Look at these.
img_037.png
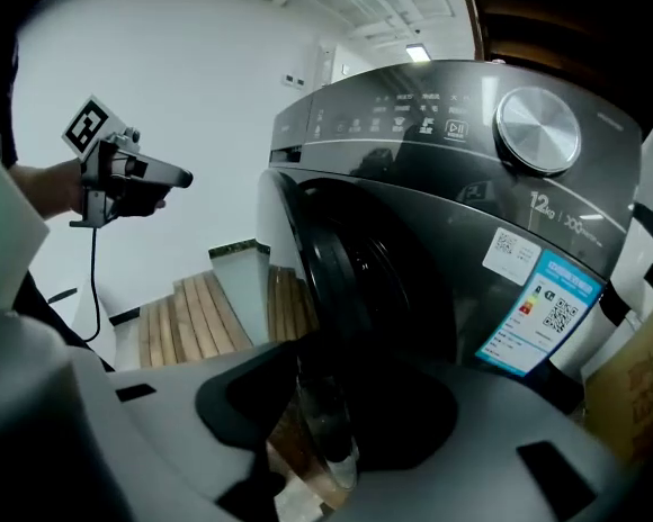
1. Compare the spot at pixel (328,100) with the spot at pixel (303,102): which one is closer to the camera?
the spot at pixel (328,100)
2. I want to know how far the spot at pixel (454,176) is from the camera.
108 mm
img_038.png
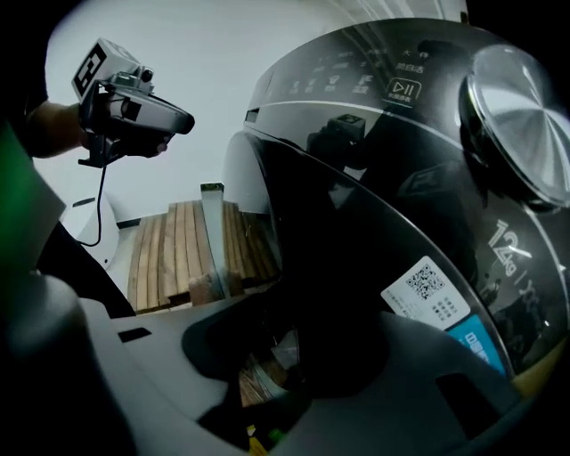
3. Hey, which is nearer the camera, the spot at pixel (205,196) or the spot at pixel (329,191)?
the spot at pixel (329,191)
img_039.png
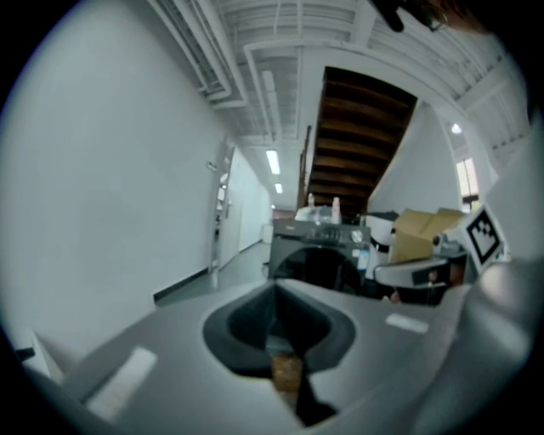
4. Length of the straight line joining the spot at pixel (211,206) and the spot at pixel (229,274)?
1003 mm
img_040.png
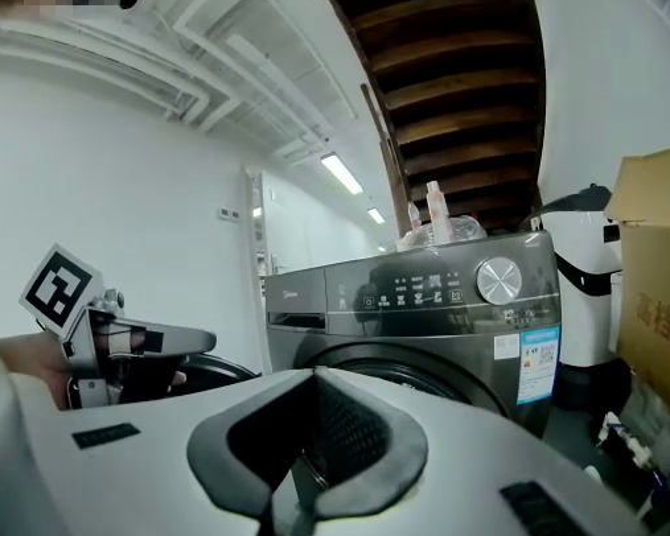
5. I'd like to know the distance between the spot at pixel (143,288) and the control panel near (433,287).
1366 mm
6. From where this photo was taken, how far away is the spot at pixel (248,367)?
1437 mm
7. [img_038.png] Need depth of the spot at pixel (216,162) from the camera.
1162 mm
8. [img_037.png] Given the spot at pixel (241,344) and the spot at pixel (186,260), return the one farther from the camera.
the spot at pixel (186,260)
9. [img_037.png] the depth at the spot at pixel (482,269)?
108 mm
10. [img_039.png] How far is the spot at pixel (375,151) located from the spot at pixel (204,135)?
2302 mm
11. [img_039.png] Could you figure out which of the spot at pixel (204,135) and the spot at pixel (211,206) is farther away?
the spot at pixel (211,206)
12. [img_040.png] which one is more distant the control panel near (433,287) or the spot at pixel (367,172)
the spot at pixel (367,172)
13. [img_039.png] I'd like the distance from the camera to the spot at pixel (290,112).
1641 mm
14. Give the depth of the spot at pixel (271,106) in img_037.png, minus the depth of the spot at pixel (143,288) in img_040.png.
171 mm
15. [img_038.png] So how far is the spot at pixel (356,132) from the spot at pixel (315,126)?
39 mm
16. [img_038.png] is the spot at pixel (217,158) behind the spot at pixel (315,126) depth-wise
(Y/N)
Y
